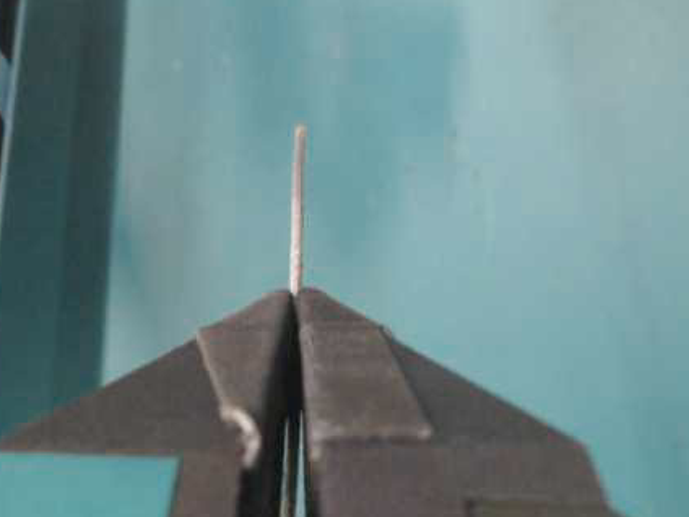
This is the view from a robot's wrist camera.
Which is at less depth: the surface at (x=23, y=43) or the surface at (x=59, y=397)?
The surface at (x=59, y=397).
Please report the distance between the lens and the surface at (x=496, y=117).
About 31.2cm.
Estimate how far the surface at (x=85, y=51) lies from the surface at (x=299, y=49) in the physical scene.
About 6.6cm.
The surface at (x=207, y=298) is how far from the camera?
About 29.1cm.
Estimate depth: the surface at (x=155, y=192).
About 30.3cm.
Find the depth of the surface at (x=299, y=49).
About 32.0cm.
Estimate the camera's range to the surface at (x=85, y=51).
About 32.3cm.
